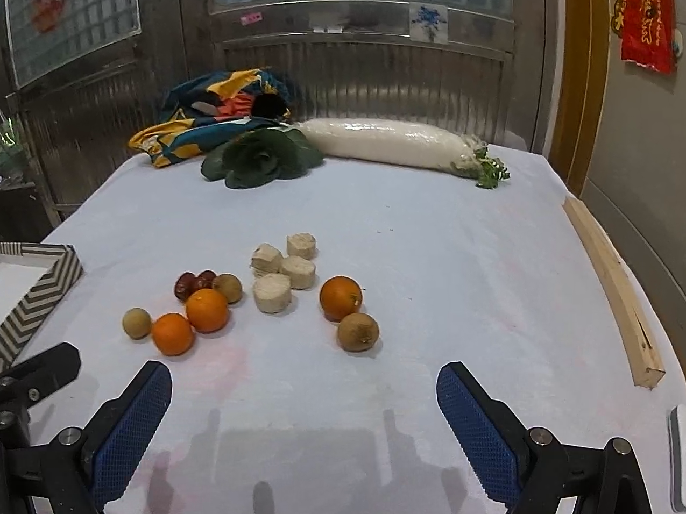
1. If the left half of the photo were blacked out, could you still see the orange at <207, 312>?
(A) no (B) yes
(A) no
2. Looking through the camera, which side of the brown fruit at <356, 329> does the orange at <207, 312> sit on, left or right?
(A) left (B) right
(A) left
3. Which side of the image is free of the brownish fruit at <183, 288>, right or left?
(A) left (B) right
(B) right
4. After a 90-degree counterclockwise rotation of the image, is the brownish fruit at <183, 288> positioned above or below the brown fruit at <356, 329>?
(A) above (B) below
(B) below
